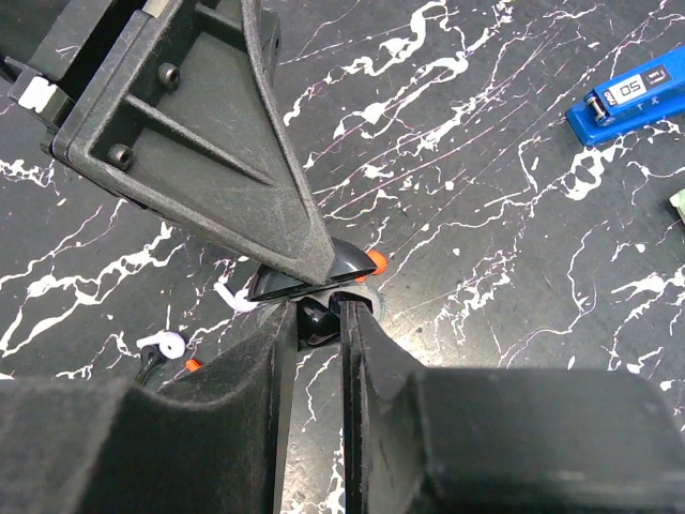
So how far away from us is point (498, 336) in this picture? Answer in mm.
276
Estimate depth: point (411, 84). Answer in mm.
322
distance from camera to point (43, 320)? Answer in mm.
290
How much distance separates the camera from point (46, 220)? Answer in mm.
308
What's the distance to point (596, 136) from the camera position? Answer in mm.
297
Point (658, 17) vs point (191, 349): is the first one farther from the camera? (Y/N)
Y
